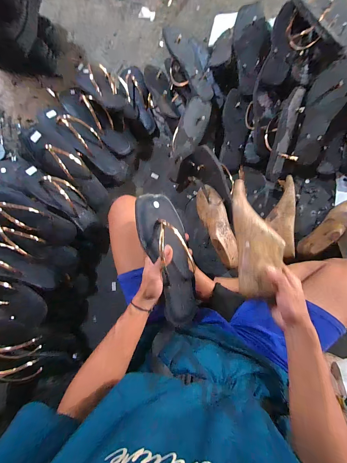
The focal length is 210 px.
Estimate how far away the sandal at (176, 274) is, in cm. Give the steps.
Edge pixels: (146, 194), (189, 323)
Physical span: about 26.3 cm
Apparent span = sqrt((189 - 146)^2 + (323 - 194)^2) = 136 px
Depth = focal length * physical span / apparent span = 210 * 26.3 / 136 = 40.6 cm
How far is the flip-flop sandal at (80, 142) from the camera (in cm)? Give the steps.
Edge pixels: (47, 110), (123, 182)
Physical span: about 30.3 cm
Apparent span = sqrt((123 - 47)^2 + (182 - 110)^2) = 105 px
Depth = focal length * physical span / apparent span = 210 * 30.3 / 105 = 60.6 cm
